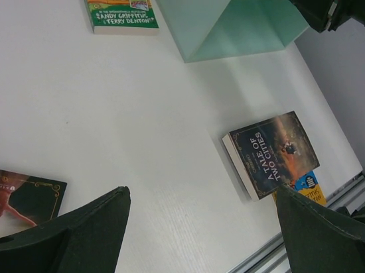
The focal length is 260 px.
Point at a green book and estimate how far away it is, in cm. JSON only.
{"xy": [121, 13], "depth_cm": 51.3}
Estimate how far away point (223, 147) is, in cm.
55.2
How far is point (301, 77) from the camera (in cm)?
74.5
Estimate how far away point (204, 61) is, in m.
0.600
